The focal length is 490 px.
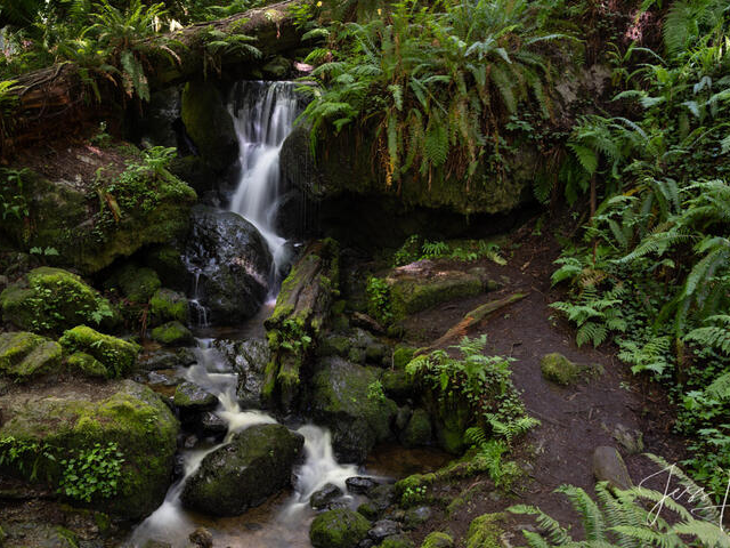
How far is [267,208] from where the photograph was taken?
9.68m

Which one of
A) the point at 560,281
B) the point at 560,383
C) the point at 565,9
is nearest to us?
the point at 560,383

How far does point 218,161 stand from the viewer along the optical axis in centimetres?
1012

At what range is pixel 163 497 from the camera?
15.3 ft

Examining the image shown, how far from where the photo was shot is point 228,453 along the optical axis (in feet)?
16.1

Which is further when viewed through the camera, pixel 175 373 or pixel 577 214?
pixel 577 214

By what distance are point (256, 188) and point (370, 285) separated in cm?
367

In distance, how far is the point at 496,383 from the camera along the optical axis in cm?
525

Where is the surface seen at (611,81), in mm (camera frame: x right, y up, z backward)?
(3678, 2906, -7883)

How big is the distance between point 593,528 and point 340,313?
5308 millimetres

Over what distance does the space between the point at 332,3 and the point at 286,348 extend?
385 cm

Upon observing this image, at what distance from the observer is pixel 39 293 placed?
19.5 feet

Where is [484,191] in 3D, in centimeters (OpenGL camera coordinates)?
(177, 126, -773)

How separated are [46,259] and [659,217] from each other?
26.9 ft

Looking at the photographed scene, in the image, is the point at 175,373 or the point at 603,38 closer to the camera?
the point at 175,373

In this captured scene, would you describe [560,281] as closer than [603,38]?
Yes

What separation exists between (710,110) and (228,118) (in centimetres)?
821

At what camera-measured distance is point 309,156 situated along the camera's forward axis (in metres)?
8.26

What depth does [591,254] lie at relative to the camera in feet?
22.0

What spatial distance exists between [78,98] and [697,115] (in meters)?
8.83

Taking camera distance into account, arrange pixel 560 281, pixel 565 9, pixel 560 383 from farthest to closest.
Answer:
pixel 565 9 > pixel 560 281 > pixel 560 383

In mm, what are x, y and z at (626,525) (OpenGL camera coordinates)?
(1194, -1162, -2420)

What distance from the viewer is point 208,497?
4648 millimetres
